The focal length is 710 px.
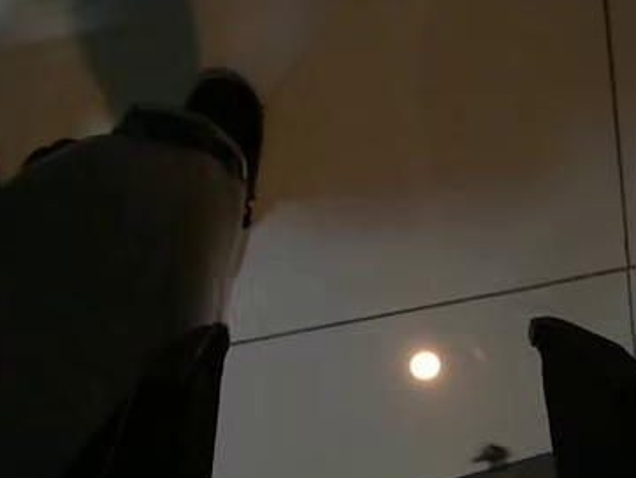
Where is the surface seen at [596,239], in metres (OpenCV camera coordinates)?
(0.251, 0.000, 0.632)

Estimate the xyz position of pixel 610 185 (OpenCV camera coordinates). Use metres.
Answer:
(0.259, -0.048, 0.621)

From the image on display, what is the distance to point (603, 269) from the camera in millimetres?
639

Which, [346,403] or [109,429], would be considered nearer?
[109,429]

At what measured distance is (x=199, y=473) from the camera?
0.10 metres

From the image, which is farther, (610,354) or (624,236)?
(624,236)

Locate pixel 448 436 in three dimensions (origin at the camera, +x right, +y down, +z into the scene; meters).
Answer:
(0.126, 0.189, 0.675)

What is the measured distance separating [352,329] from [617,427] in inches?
22.26

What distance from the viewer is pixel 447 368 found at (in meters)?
0.66

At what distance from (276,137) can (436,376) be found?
267mm

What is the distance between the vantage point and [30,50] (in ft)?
1.89

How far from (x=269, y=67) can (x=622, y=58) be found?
0.986 ft

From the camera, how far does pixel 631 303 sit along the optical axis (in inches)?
25.48

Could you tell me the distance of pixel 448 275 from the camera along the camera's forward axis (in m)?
0.64

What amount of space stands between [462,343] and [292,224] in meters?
0.19

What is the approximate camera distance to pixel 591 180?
2.030 ft

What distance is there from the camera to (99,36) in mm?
574

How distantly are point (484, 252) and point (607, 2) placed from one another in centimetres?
23.4

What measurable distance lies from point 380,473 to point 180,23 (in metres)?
0.45

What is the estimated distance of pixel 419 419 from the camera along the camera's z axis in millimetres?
670

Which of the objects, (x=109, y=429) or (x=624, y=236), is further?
(x=624, y=236)
